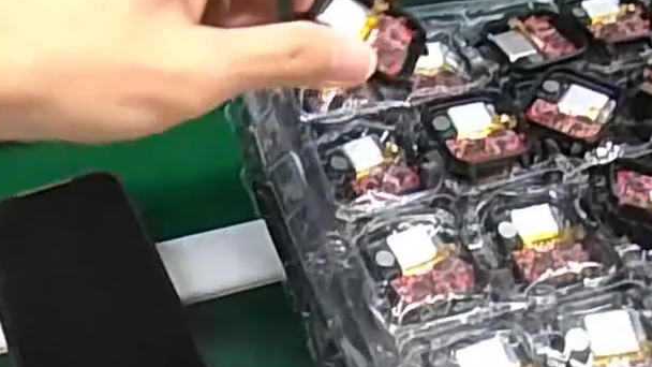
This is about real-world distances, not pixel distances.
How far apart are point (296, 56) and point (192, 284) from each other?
0.580 feet

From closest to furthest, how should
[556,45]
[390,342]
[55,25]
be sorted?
[55,25] → [390,342] → [556,45]

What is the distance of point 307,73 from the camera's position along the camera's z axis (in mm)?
266

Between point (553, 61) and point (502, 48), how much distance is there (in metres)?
0.025

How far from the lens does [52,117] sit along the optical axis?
0.749 feet

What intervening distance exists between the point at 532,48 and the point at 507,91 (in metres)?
0.028

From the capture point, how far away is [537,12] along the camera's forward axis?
391 mm

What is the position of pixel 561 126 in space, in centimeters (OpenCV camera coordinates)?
(10.0, -2.5, 34.3)

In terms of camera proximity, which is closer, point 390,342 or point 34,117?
point 34,117

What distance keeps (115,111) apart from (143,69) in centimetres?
1.5

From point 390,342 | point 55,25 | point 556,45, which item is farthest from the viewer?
point 556,45

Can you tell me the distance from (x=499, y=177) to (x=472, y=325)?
0.241 feet

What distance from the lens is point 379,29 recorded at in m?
0.298

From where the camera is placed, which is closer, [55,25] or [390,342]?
[55,25]

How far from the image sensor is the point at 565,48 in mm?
374

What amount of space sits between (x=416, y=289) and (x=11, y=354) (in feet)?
0.627

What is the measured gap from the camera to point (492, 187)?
32.3 centimetres

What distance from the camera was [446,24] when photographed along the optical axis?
39.4 centimetres

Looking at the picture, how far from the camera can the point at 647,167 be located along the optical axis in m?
0.329

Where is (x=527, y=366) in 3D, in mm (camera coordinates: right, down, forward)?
(69, 62, 276)

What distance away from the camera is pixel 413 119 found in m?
0.344

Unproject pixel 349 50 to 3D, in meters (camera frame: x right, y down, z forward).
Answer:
(0.008, -0.045, 0.271)
